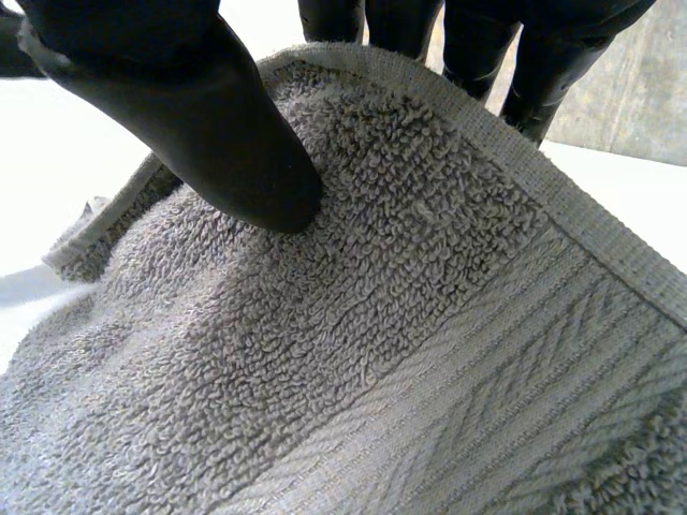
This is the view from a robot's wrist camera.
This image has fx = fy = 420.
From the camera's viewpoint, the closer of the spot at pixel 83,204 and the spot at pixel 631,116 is the spot at pixel 83,204.
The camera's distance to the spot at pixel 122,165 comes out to fifty-three centimetres.
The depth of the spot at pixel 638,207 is forty-four centimetres.
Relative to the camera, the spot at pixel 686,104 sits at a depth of fifty-two centimetres.
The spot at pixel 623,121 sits fifty-seven centimetres from the camera.
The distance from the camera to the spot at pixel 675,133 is fifty-four centimetres.
